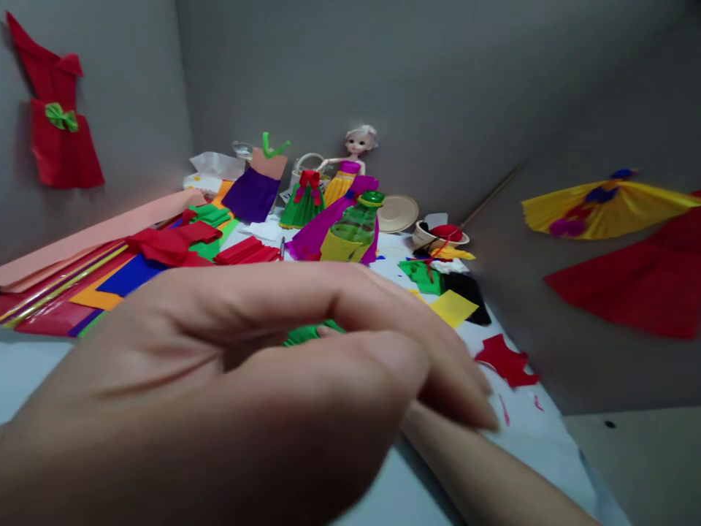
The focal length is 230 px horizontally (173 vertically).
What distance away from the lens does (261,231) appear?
0.513 meters

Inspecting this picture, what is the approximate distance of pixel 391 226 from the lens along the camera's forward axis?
2.332 feet

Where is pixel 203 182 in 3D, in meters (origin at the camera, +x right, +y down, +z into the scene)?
(-0.387, -0.287, 0.534)

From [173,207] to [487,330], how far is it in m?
0.700

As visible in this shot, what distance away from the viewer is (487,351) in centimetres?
42.8

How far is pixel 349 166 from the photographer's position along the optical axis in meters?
0.529

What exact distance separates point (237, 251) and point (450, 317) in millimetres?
432

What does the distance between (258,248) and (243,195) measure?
0.639 ft

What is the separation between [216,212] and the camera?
0.489 meters

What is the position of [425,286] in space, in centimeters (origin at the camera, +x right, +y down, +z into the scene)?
(15.2, 6.7, 53.9)

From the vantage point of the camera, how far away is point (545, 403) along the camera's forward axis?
392mm

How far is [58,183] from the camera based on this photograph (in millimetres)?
227

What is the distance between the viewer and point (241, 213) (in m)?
0.520

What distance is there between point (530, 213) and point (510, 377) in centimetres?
38.7

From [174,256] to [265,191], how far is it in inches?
11.18

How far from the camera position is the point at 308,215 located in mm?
557

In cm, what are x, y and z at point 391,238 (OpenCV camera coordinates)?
(11.2, -9.5, 71.8)
